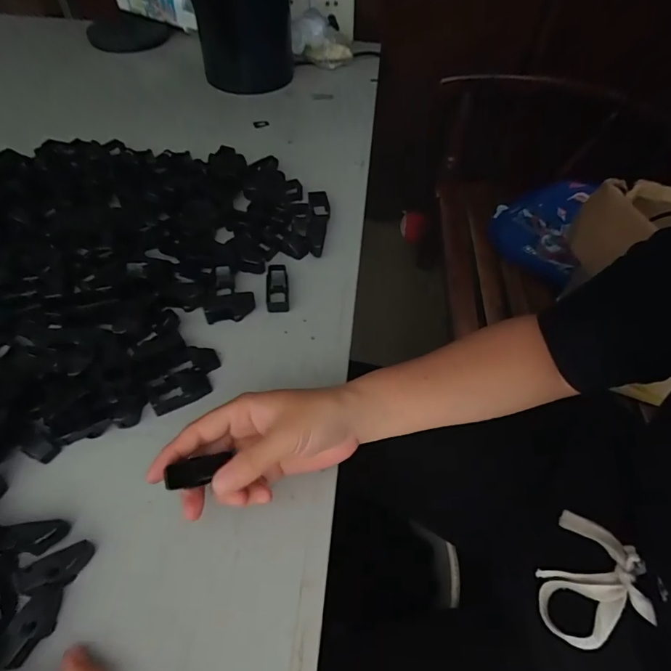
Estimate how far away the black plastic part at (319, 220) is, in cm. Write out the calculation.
Endpoints: (320, 191), (317, 257)
Physical size ≈ 7.8 cm
Size in pixels = √((320 - 317)² + (257 - 191)²) = 66 px
Focal length ≈ 430 px
Depth = focal length · physical size / size in pixels = 430 · 7.8 / 66 = 50.8 cm
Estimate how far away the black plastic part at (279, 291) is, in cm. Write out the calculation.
Endpoints: (276, 264), (278, 312)
Physical size ≈ 4.8 cm
Size in pixels = √((278 - 276)² + (312 - 264)²) = 48 px
Depth = focal length · physical size / size in pixels = 430 · 4.8 / 48 = 43.0 cm
